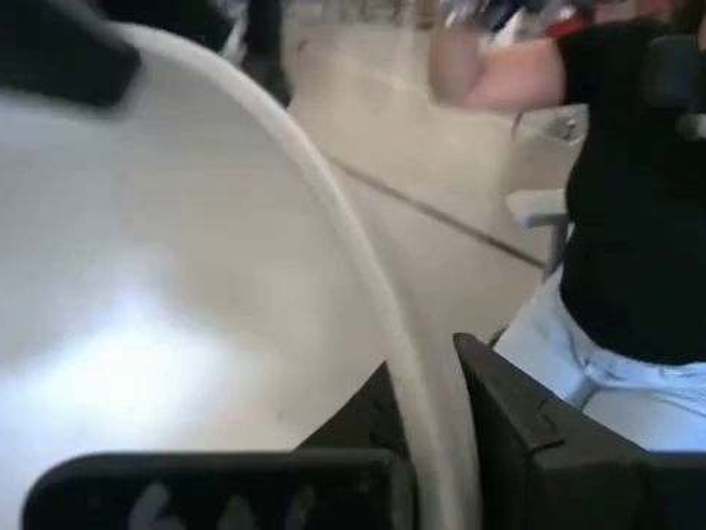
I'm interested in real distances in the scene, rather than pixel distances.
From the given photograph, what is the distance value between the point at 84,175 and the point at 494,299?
1795 mm

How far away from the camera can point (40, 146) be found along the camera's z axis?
139mm

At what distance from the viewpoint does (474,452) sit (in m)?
0.07

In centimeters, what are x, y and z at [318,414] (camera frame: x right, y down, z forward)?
(-1.0, 4.3, 13.9)

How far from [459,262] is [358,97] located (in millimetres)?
2085

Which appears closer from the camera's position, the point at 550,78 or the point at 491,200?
the point at 550,78

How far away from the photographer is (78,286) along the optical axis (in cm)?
15.9

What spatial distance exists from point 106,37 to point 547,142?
3495 mm

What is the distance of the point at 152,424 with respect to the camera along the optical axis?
0.516 feet

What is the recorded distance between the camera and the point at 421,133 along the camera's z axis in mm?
3176

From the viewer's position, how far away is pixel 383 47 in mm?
4160

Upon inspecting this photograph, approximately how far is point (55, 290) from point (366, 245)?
131 millimetres

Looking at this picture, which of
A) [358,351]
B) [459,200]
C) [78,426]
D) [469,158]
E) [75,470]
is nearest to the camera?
[75,470]

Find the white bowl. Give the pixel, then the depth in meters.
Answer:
(143, 280), 0.158 meters

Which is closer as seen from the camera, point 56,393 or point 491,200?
point 56,393

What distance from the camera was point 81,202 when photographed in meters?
0.15

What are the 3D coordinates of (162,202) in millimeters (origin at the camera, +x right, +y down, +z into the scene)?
(-56, -18, 146)

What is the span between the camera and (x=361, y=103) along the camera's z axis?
3.54 meters
